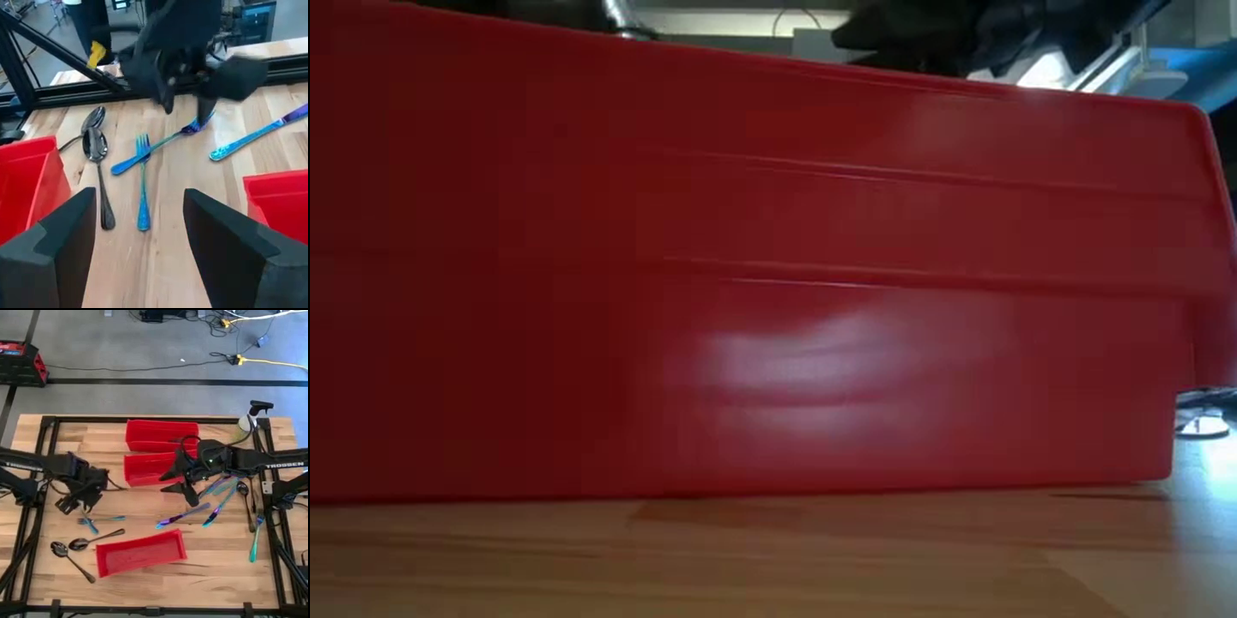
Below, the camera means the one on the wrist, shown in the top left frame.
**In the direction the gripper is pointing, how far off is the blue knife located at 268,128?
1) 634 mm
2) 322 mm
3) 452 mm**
2) 322 mm

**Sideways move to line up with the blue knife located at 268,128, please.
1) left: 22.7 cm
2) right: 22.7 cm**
2) right: 22.7 cm

